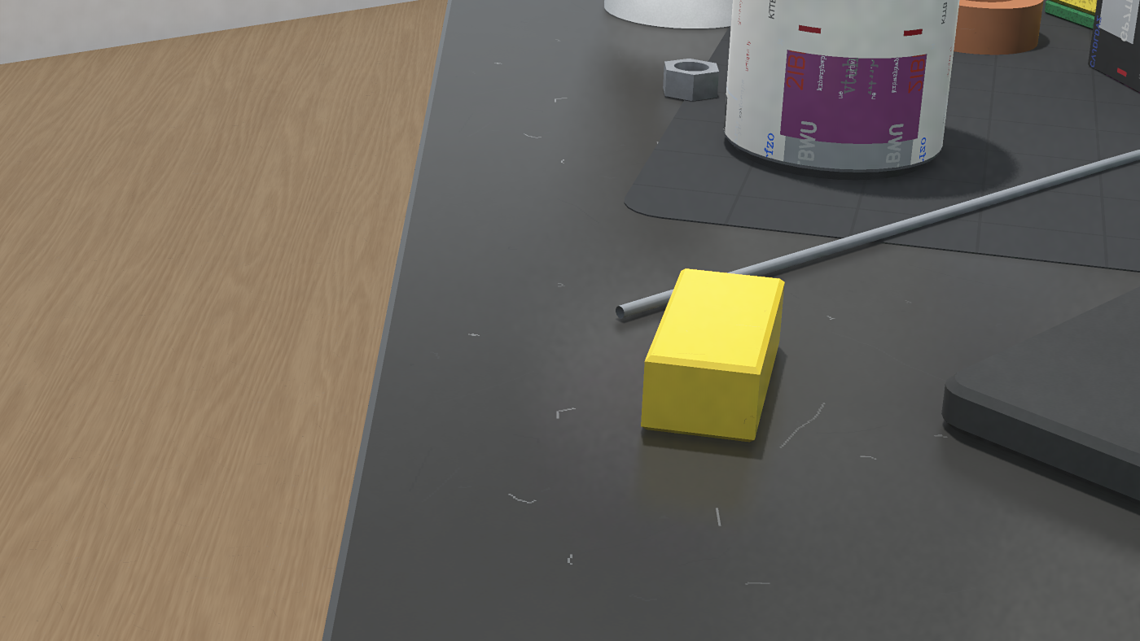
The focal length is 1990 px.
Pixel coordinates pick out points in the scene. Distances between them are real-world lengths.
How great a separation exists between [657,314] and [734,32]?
0.154 m

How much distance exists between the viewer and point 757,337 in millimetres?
477

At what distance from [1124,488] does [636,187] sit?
0.751 ft

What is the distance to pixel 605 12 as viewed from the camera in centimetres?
84.3

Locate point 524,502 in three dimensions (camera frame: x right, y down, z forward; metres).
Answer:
(-0.010, 0.040, 0.437)

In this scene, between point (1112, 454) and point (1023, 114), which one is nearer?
point (1112, 454)

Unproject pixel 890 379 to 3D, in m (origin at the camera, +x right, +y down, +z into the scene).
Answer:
(0.081, 0.015, 0.506)

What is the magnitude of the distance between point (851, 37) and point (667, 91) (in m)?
0.115

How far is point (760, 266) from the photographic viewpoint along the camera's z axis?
22.24 inches

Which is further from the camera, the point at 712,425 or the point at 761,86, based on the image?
the point at 761,86

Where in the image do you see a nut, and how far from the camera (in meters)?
(690, 80), 0.722 meters

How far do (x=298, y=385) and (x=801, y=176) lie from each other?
6.083 ft

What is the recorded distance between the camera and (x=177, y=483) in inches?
86.87

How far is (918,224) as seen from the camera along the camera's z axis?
1.991ft

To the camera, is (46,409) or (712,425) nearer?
(712,425)

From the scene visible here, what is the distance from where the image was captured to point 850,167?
2.111ft

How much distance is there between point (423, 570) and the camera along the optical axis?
0.408 meters

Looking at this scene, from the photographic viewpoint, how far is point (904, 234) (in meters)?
0.603
